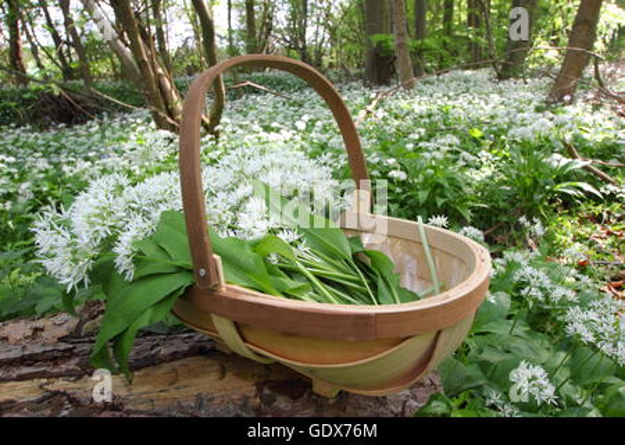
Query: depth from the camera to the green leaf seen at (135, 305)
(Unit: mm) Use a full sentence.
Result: The distance between the camera and the green leaf seen at (135, 305) comes out to 628mm.
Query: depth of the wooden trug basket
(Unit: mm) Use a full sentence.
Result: The distance between the camera and the wooden trug basket comes out to 587mm.
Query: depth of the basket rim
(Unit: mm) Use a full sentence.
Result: The distance between the camera and the basket rim comes out to 581mm.
